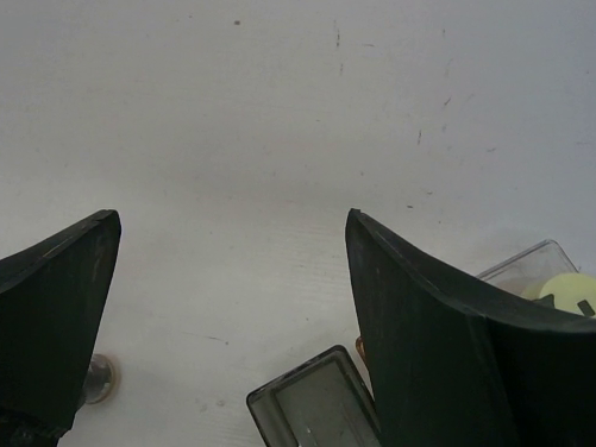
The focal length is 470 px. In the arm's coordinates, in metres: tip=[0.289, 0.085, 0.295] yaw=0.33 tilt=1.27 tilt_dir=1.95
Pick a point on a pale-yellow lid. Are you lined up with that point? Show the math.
Pale-yellow lid: pixel (578, 295)
Spot straight below the gripper: (297, 305)
Error right in the picture ≈ 0.176 m
Error up in the picture ≈ -0.007 m (measured parallel to the ground, though from here the point appears above the landing spot)
Picture right, in the arm's axes = (cos(yaw), sin(yaw)) = (cos(0.33), sin(0.33)) = (0.946, 0.324)
Picture up, in the arm's axes = (-sin(yaw), cos(yaw)) = (-0.324, 0.946)
Move = error right × picture right + error up × picture up = 0.176 × (0.946, 0.324) + (-0.007) × (-0.324, 0.946) = (0.169, 0.050) m
New position = tip + move = (0.289, 0.085) + (0.169, 0.050) = (0.458, 0.135) m
Length of the move = √(0.169² + 0.050²) = 0.176 m
Lined up (within 0.02 m)? 0.176 ≥ 0.02, so no
